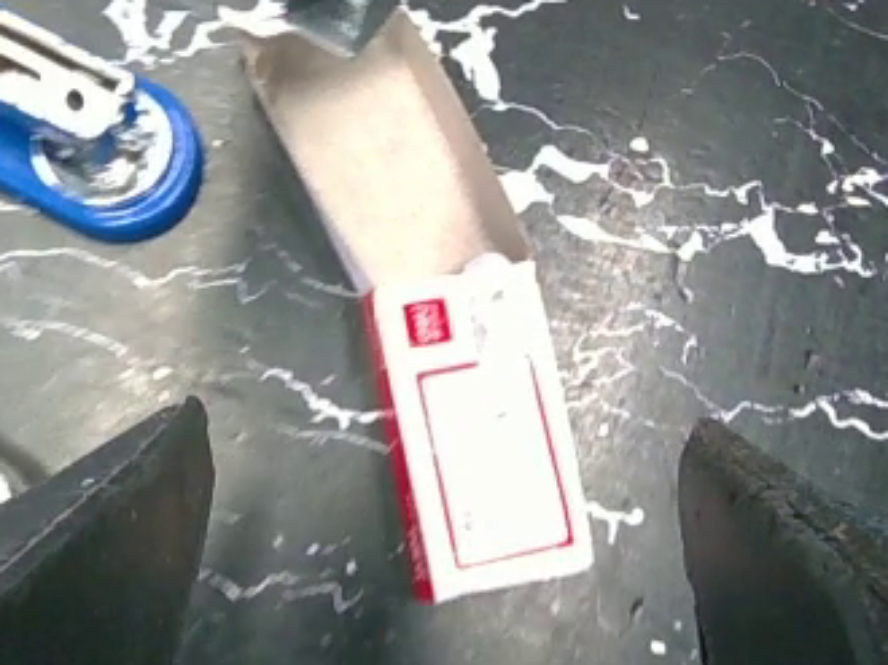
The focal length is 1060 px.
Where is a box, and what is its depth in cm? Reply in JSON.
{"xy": [378, 135], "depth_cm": 25.0}
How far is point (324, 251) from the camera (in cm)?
24.4
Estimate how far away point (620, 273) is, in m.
0.257
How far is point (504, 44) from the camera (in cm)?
26.3
